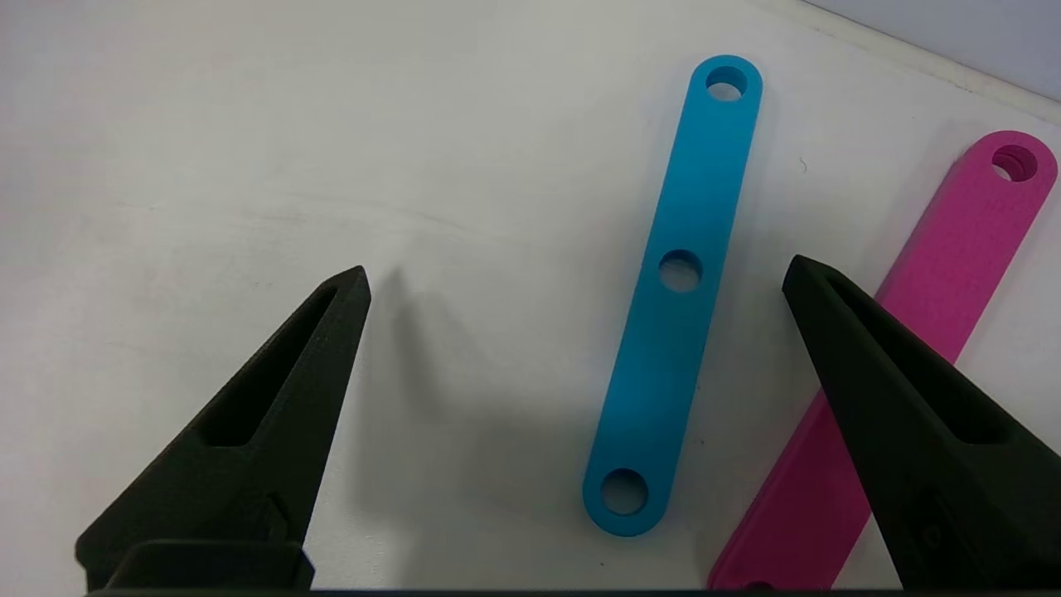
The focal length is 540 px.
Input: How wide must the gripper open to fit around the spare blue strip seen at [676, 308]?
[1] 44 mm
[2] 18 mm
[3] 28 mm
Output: 2
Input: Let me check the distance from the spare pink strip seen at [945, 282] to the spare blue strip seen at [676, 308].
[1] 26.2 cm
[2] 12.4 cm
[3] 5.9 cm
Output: 3
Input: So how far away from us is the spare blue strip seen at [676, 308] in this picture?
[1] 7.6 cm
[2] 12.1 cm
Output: 2
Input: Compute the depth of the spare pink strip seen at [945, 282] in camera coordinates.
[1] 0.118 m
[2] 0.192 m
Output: 1
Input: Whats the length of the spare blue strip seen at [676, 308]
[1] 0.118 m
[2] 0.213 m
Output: 1
